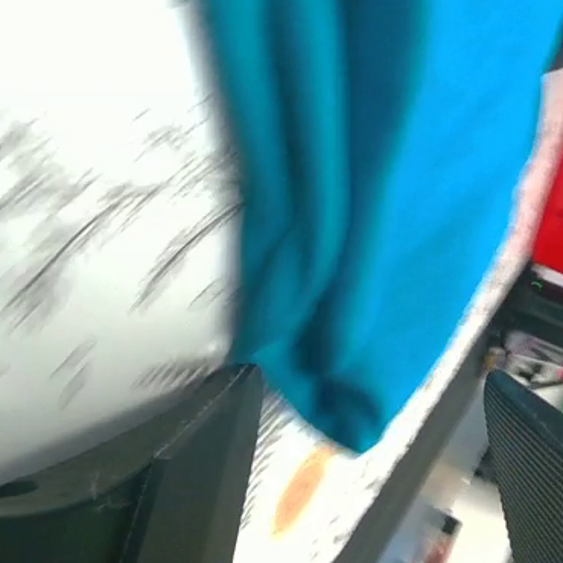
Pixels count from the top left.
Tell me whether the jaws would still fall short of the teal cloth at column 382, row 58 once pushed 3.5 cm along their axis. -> no
